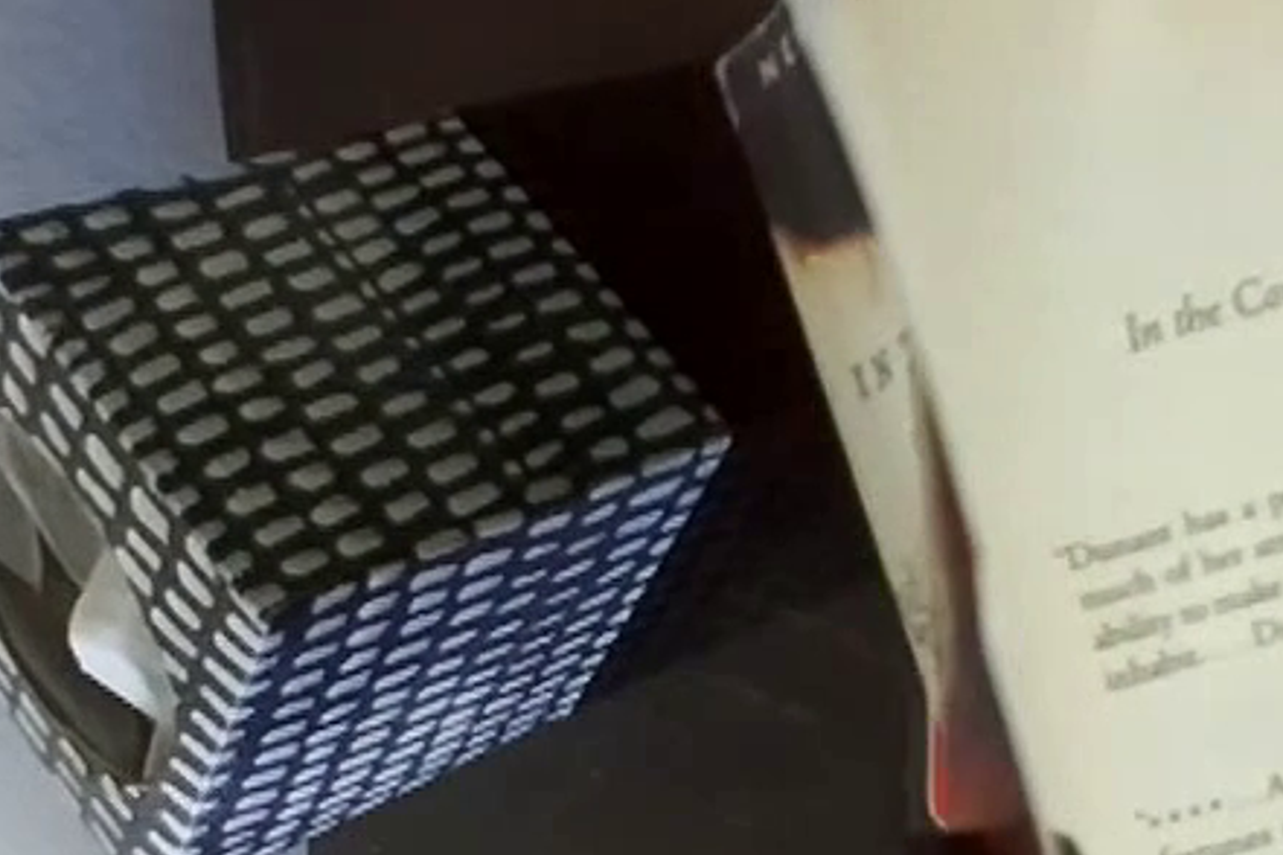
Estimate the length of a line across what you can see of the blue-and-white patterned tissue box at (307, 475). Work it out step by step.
True size ≈ 15.1 cm
Edges: (169, 189), (447, 765)
Apparent size = √((447 - 169)² + (765 - 189)²) = 640 px
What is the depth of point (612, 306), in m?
0.49
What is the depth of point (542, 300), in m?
0.48
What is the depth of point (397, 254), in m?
0.47
